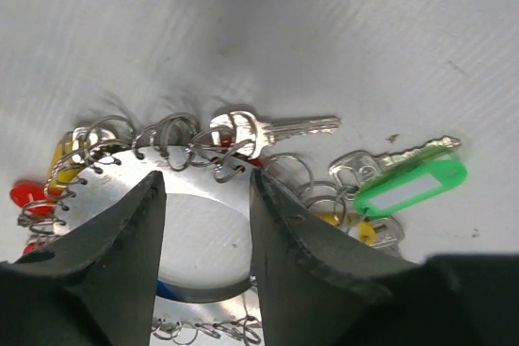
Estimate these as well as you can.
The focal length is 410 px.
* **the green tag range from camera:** 17.4 centimeters
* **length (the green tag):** 4.7 centimeters
